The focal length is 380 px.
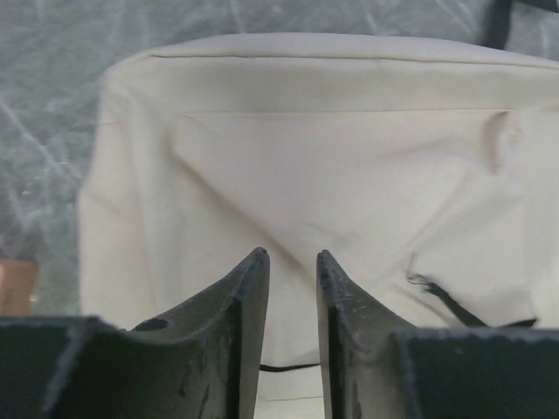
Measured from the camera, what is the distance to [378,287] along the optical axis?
22.1 centimetres

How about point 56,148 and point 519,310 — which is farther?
point 56,148

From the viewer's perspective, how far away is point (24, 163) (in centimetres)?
29.3

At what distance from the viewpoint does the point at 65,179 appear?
29.4cm

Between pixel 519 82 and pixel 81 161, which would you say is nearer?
pixel 519 82

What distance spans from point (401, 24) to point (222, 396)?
35.1cm

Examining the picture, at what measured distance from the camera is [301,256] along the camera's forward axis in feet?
0.702

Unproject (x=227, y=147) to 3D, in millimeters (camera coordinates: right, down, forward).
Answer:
(-28, -35, 212)

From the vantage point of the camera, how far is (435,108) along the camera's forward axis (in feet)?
0.801

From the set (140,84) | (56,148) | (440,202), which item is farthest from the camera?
(56,148)

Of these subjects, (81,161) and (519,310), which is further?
(81,161)

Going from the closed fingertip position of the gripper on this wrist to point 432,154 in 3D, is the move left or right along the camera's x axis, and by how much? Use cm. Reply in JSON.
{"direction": "right", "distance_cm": 9.3}

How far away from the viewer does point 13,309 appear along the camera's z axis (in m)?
0.264

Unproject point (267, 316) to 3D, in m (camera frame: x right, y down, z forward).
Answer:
(-0.006, 0.061, 0.214)

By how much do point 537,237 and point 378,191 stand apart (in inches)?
5.36

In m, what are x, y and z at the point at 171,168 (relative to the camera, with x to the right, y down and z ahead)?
(-0.060, -0.023, 0.216)

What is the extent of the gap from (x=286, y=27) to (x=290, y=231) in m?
0.202

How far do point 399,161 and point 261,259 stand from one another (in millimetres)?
134

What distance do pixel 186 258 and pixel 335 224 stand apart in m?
0.088

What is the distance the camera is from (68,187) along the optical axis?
294mm

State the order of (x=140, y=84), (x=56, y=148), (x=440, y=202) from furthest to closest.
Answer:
(x=56, y=148) → (x=440, y=202) → (x=140, y=84)

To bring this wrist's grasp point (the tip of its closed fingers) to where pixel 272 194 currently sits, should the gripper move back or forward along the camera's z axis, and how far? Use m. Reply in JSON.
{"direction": "forward", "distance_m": 0.064}

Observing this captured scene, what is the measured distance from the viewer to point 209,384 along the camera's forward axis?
0.214ft

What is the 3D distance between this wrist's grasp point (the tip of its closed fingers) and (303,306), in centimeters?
7.7

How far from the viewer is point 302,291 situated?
8.53 inches

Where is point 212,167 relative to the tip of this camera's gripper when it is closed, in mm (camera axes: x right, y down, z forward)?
(-41, -42, 61)

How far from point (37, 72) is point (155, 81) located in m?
0.156
